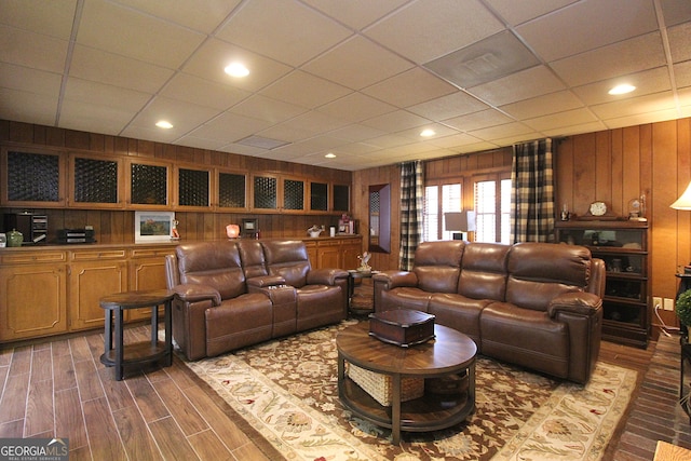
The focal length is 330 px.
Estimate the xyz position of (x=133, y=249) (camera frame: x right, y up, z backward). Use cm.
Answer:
(-267, -24, -416)

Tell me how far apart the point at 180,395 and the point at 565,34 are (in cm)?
361

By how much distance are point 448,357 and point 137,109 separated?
3.65 metres

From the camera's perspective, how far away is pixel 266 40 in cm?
209

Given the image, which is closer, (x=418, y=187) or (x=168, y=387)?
(x=168, y=387)

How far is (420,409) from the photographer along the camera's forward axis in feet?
7.04

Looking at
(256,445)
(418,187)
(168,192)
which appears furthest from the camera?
(418,187)

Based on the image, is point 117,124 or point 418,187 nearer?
point 117,124

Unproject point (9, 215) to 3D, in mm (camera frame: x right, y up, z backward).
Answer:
(-3768, 169, -3707)

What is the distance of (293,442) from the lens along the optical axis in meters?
2.00

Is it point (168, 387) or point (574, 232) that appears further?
point (574, 232)

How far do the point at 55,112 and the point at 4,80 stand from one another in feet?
2.74

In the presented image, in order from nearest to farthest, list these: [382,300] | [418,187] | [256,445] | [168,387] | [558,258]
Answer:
[256,445] < [168,387] < [558,258] < [382,300] < [418,187]

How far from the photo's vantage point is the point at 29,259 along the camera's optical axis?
351 centimetres

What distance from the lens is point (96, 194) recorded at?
4.23 m

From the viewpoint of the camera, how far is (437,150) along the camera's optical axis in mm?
5281

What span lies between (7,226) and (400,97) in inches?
178

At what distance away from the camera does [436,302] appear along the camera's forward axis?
141 inches

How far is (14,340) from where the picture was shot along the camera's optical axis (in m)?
3.46

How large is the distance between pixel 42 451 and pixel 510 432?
2800mm

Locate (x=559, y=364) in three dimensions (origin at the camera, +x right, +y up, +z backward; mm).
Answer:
(1776, -1110, -2742)

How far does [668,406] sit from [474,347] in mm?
1209

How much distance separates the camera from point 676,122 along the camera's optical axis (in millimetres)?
3688
